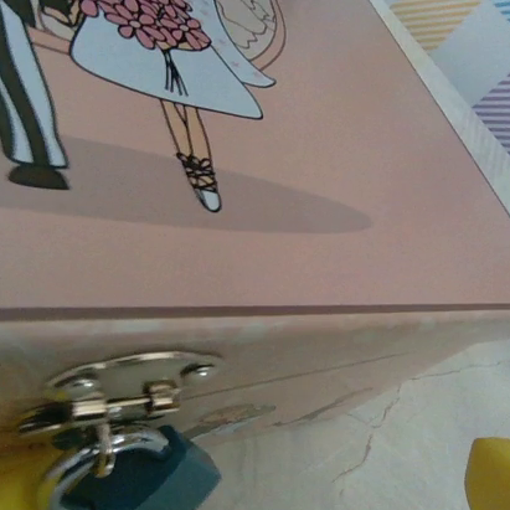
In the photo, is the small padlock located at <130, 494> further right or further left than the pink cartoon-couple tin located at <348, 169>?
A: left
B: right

A: left

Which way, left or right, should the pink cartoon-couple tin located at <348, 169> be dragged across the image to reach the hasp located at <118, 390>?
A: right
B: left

B: left

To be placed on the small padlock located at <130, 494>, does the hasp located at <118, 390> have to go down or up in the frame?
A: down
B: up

A: down

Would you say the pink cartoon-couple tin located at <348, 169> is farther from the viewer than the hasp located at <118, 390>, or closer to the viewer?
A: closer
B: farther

B: farther

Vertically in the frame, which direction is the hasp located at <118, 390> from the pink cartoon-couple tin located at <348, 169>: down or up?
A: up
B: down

B: down

